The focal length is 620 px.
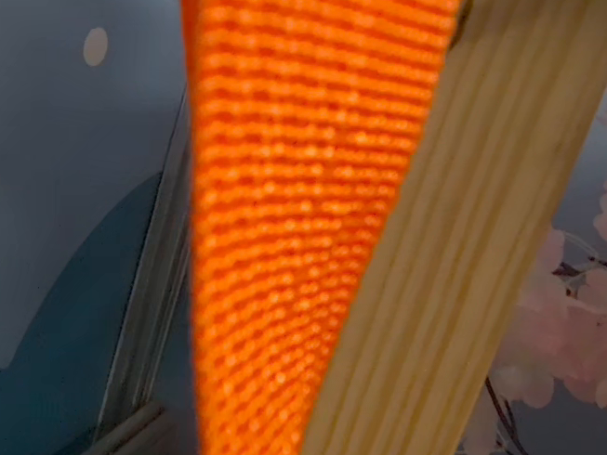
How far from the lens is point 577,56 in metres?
0.144

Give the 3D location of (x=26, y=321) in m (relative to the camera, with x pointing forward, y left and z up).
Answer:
(0.419, 0.194, -0.062)

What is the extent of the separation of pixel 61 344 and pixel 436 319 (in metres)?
0.391

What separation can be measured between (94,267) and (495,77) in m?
0.403

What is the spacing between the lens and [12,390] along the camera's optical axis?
43.1 centimetres

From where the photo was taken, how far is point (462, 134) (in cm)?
15.2

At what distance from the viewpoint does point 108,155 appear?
1.459 feet

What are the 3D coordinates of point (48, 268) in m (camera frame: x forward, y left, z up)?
(0.424, 0.181, -0.028)

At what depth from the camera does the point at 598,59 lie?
0.143m

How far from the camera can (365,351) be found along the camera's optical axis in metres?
0.166

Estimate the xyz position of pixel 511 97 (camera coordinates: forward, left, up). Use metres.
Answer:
(0.149, -0.047, 0.028)

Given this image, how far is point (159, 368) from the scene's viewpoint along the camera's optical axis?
0.610 metres

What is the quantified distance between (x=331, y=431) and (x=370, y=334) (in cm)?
2.8

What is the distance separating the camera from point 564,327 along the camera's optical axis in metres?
0.288

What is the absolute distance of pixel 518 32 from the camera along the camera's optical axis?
0.144 metres
